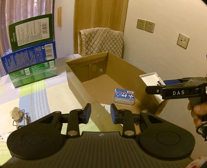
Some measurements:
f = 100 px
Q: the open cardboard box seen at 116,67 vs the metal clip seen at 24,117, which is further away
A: The open cardboard box
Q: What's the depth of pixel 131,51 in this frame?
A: Roughly 84.8 centimeters
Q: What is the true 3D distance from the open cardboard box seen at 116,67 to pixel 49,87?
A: Roughly 32.2 centimeters
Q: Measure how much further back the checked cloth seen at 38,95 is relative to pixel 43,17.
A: Roughly 8.7 centimeters
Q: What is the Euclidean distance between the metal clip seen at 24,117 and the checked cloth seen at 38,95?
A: Roughly 12.1 centimeters
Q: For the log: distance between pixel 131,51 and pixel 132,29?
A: Roughly 21.0 centimeters
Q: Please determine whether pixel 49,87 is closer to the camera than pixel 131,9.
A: Yes
